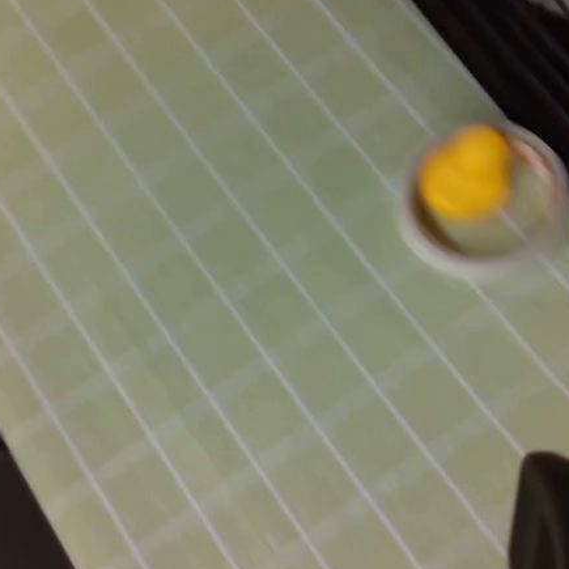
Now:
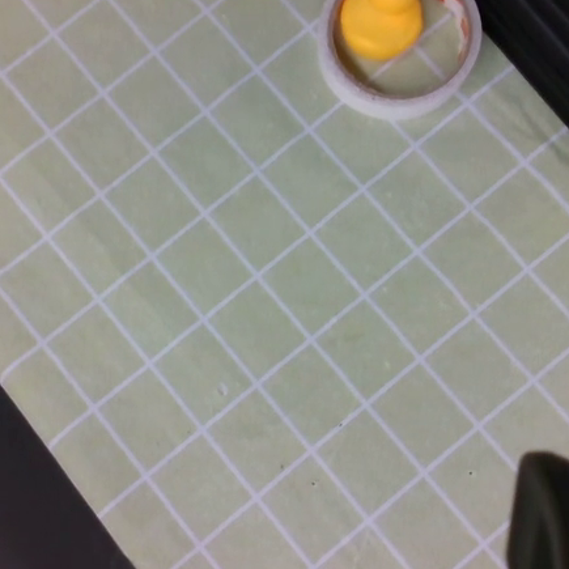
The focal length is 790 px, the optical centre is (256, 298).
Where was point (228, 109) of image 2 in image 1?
[303, 255]
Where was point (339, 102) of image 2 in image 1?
[415, 258]
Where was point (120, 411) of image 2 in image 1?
[162, 556]
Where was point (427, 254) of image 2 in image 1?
[498, 422]
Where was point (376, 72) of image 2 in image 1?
[455, 231]
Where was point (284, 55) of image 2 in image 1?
[364, 207]
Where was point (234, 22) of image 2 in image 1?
[317, 172]
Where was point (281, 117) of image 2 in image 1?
[356, 267]
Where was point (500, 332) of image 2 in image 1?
out of view
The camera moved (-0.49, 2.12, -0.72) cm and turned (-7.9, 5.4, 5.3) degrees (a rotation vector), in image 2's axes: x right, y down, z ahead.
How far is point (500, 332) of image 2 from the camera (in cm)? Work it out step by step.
Same point in image 1: out of view, so can't triangulate
Estimated depth ~ 44.5 cm
